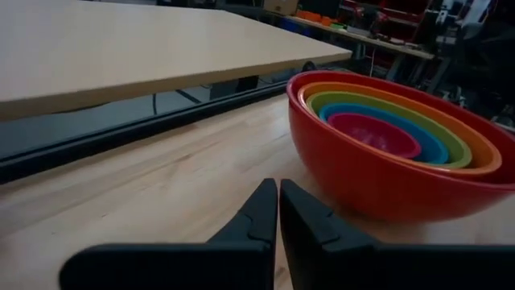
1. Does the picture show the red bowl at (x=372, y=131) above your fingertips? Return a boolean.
True.
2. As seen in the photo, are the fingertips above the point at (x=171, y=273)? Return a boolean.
True.
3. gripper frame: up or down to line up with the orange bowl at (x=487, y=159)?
For pointing at the orange bowl at (x=487, y=159), the required vertical shift in the tool frame is down.
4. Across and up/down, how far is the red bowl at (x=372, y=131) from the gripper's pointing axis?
To line the gripper up with the red bowl at (x=372, y=131) in its own frame, it should move 15 centimeters to the right and 5 centimeters down.
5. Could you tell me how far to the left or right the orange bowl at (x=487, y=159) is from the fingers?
The lateral offset of the orange bowl at (x=487, y=159) from the gripper fingertips is 22 centimeters to the right.
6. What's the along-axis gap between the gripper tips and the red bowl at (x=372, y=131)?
For the fingertips to be even with the red bowl at (x=372, y=131), the arm must advance 26 centimeters.
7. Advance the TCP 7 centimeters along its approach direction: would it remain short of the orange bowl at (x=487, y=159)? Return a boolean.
true
